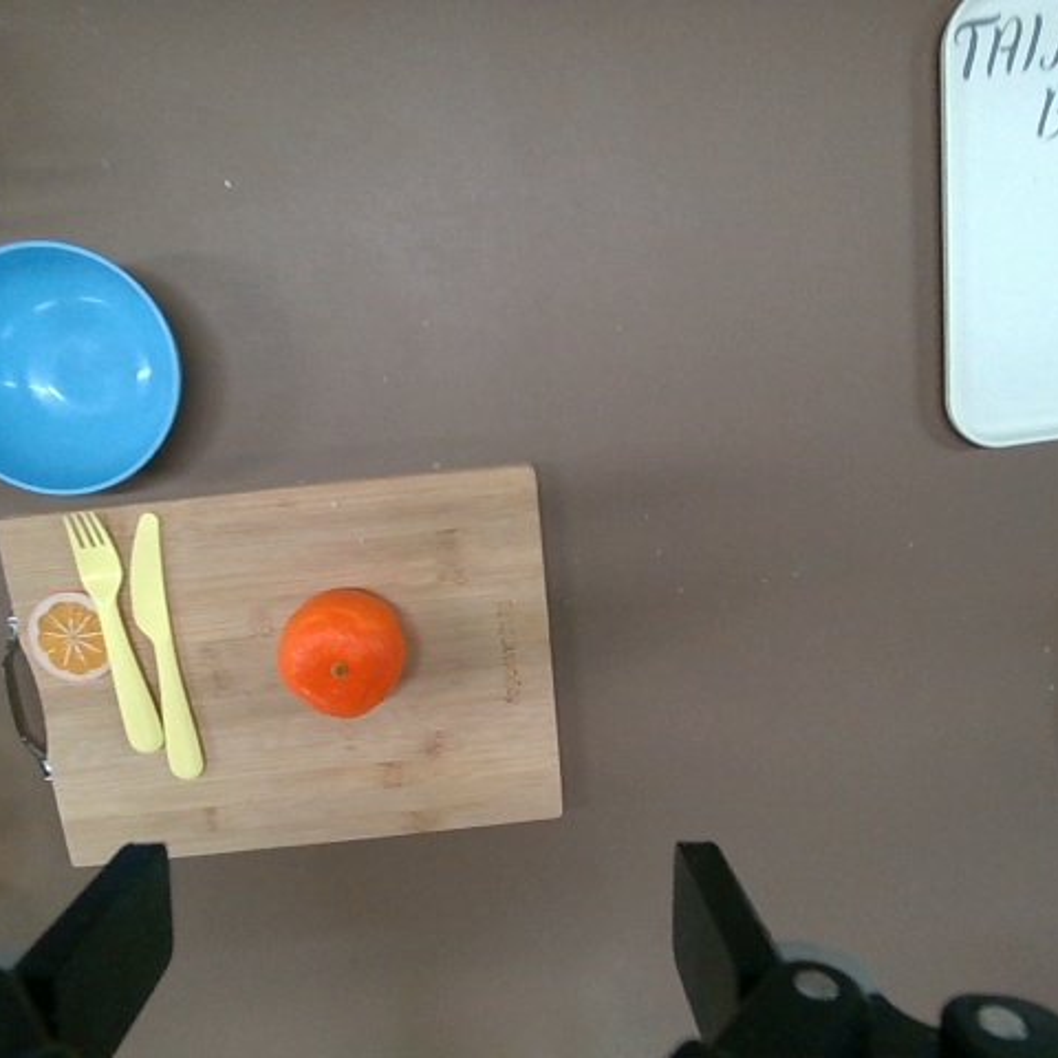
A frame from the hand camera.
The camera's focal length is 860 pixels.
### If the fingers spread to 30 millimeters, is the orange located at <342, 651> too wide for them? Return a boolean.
true

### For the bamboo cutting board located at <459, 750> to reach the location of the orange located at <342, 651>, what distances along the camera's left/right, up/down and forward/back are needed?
left by 63 millimeters / up by 74 millimeters / back by 76 millimeters

